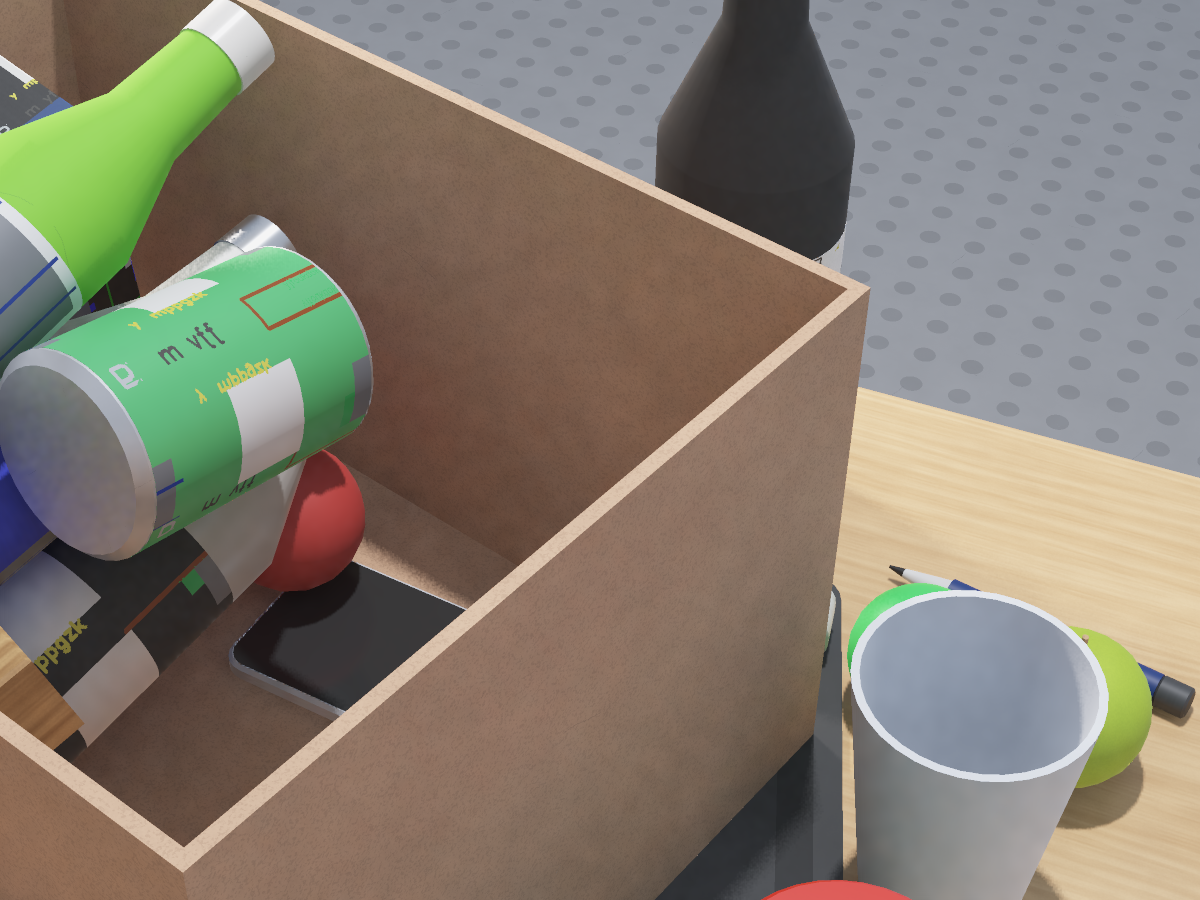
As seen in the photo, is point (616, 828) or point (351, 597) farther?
point (351, 597)

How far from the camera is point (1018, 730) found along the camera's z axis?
76.8 centimetres

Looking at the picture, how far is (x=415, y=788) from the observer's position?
1.935ft

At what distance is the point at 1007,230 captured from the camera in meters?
2.248

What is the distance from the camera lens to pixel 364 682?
32.97 inches

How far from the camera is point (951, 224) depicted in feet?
7.395

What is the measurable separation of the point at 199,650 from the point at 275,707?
0.045 meters

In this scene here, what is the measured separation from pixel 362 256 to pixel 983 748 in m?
0.308

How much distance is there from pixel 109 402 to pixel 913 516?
399mm

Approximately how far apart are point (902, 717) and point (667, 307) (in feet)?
0.562

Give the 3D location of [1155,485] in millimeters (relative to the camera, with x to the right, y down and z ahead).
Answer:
(247, 16, 951)

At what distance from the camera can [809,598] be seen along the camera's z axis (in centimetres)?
76.8

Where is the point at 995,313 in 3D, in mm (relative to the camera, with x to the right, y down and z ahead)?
(397, -137, 2142)

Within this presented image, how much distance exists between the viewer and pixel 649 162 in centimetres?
233.0

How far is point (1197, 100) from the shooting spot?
2.442 m

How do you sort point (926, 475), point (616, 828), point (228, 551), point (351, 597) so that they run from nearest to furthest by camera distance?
point (616, 828) < point (228, 551) < point (351, 597) < point (926, 475)

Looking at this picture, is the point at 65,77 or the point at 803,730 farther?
the point at 65,77
